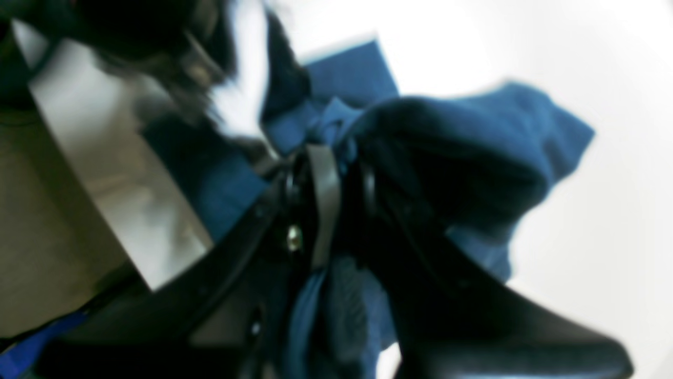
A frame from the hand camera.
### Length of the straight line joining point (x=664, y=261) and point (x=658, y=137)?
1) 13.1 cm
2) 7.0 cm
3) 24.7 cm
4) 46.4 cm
1

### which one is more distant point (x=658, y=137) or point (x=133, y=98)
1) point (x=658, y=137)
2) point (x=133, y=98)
1

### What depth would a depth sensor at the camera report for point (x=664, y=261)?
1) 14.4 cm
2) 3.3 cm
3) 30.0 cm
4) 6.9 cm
3

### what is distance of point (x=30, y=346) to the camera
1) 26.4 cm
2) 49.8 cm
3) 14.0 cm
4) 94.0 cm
1

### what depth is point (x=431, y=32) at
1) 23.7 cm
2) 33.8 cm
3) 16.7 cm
1

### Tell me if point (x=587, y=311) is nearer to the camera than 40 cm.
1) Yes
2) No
1

